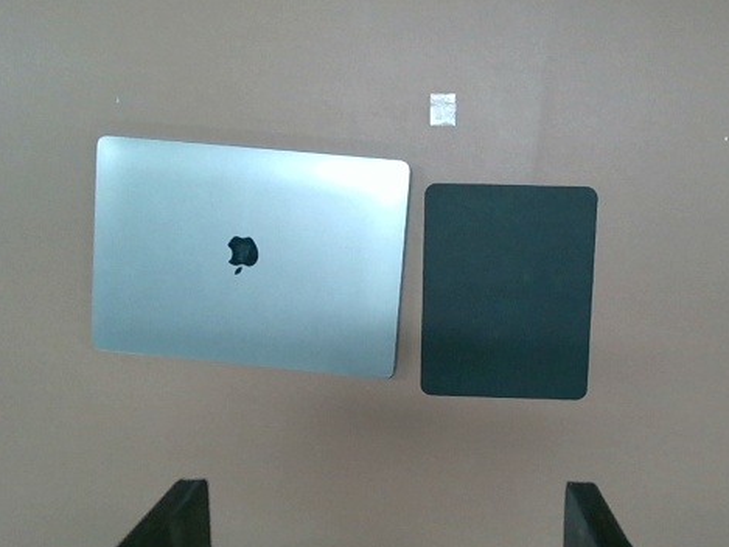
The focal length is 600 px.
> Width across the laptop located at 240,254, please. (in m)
I'd put it at 0.210 m.
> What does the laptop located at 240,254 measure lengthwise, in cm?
30.6 cm, roughly.
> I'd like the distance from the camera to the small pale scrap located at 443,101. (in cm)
About 56.7 cm from the camera.
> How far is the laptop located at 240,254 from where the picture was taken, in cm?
That's 58.3 cm.
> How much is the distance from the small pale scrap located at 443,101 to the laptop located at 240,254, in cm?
The distance is about 24.4 cm.
